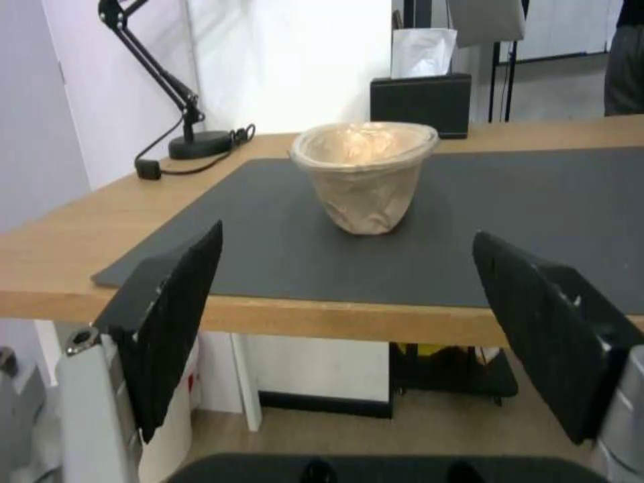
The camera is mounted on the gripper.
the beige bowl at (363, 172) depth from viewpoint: 263mm
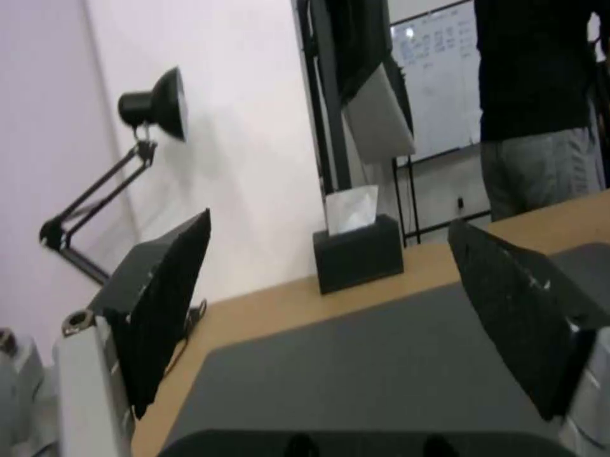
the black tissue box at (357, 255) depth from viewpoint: 707mm
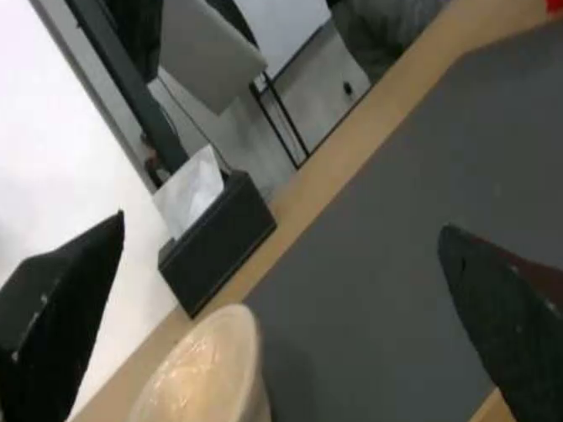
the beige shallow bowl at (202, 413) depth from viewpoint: 363mm
